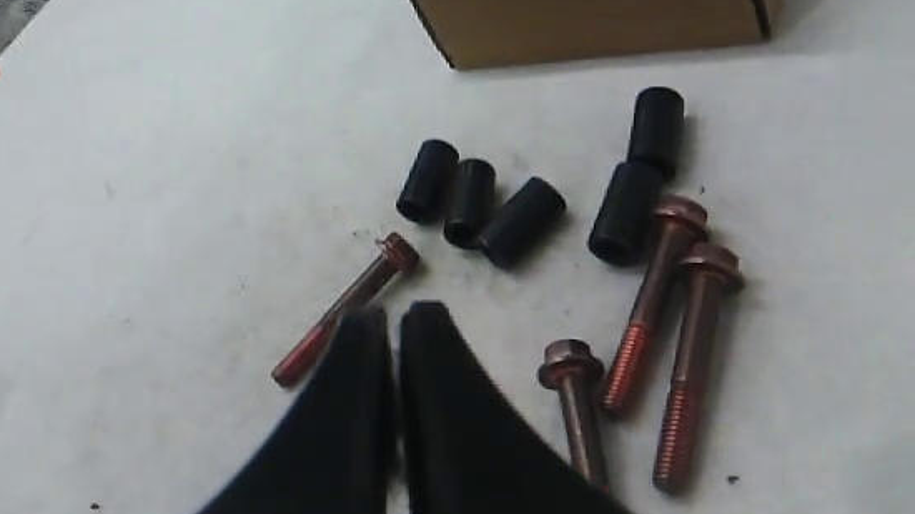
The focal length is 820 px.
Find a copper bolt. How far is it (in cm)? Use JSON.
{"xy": [712, 278], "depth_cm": 26.1}
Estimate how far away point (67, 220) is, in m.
0.483
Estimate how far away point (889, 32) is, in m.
0.309
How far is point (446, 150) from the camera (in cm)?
35.3
